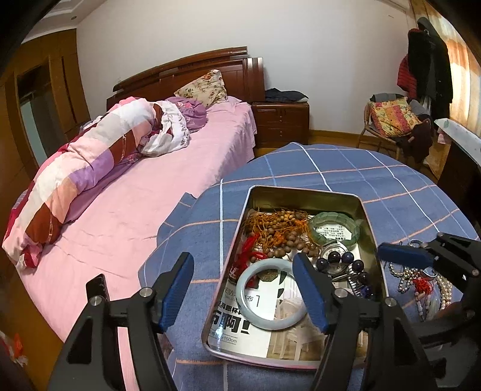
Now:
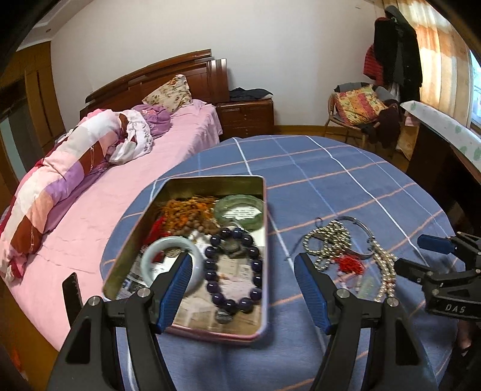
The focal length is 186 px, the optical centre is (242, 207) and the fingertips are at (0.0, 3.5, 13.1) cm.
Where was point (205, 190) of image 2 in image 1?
[291, 202]
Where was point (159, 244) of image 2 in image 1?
[259, 267]
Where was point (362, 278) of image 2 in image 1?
[430, 298]
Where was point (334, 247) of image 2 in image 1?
[413, 270]
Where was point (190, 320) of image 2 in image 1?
[300, 352]
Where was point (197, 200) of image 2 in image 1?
[294, 216]
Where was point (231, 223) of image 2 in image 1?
[334, 245]
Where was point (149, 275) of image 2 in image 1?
[247, 306]
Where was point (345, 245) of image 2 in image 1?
[420, 268]
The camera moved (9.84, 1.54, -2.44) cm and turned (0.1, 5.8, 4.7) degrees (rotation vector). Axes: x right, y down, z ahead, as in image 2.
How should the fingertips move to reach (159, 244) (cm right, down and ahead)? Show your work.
In image 1: (259, 267)
Lens distortion: too large to triangulate
Depth by eye ≈ 19.9 cm
Right of the camera ≈ -9.7 cm
Down from the camera ≈ 4.3 cm
From the fingertips = (right, down, depth) - fingertips = (-9.7, 4.3, 19.9) - (0.0, 3.5, 13.1) = (-9.7, 0.8, 6.8) cm
Would the fingertips close on that exact spot? no
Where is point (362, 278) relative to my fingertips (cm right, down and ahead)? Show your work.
In image 1: (430, 298)
Lens distortion: too large to triangulate
Depth by eye ≈ 16.4 cm
Right of the camera ≈ 13.3 cm
Down from the camera ≈ 7.9 cm
From the fingertips = (right, down, depth) - fingertips = (13.3, 7.9, 16.4) - (0.0, 3.5, 13.1) = (13.3, 4.4, 3.3) cm
Would the fingertips close on that exact spot? no
